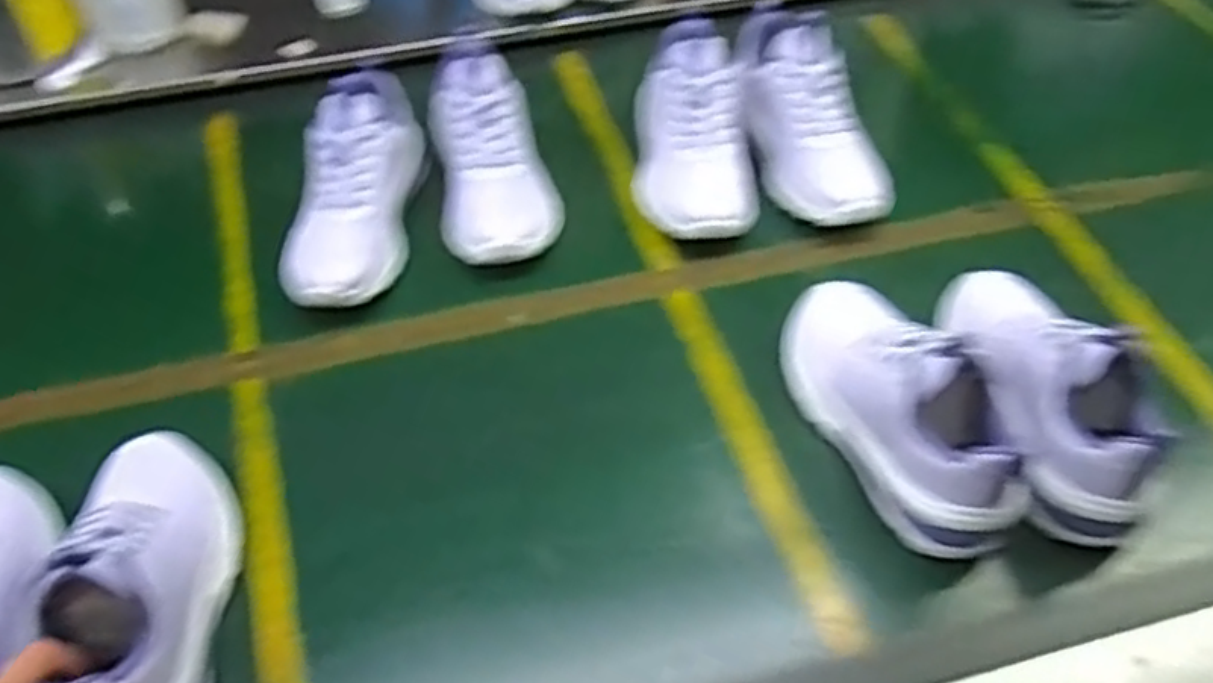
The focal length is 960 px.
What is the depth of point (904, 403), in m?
0.62
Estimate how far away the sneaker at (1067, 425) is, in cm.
66.3
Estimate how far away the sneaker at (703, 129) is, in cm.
84.3
